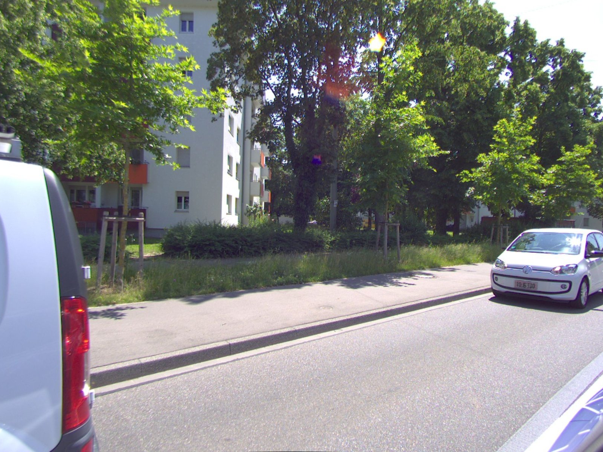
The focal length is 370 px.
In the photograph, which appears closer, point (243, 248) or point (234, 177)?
point (243, 248)

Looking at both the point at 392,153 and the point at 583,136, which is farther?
the point at 583,136

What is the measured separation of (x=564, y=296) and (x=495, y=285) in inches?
52.3

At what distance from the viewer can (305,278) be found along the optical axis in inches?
329

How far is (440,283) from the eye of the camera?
8.81 m

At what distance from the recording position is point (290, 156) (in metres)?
14.7

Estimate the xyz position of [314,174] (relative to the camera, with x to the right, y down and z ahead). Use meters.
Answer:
(0.51, -1.97, 14.84)

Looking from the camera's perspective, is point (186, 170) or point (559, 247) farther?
point (186, 170)

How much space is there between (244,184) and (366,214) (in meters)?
15.0

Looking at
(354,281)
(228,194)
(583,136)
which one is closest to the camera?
(354,281)

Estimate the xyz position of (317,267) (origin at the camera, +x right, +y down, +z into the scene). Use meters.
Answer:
(0.38, 0.96, 9.03)

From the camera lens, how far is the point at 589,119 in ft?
101

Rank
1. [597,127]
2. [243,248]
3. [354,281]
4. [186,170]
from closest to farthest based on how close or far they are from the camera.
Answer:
[354,281] → [243,248] → [186,170] → [597,127]

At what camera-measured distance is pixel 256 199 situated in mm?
37679

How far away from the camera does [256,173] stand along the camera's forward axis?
3740 cm

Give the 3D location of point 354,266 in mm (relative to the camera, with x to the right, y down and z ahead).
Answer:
(1380, 1002, 9780)

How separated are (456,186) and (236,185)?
1546 centimetres

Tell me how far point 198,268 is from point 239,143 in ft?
74.9

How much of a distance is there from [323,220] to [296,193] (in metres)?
4.37

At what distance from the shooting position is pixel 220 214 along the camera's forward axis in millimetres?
22819

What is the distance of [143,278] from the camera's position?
730 cm

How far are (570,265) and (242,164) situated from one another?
26.7 m

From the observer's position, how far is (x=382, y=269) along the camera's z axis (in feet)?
33.5
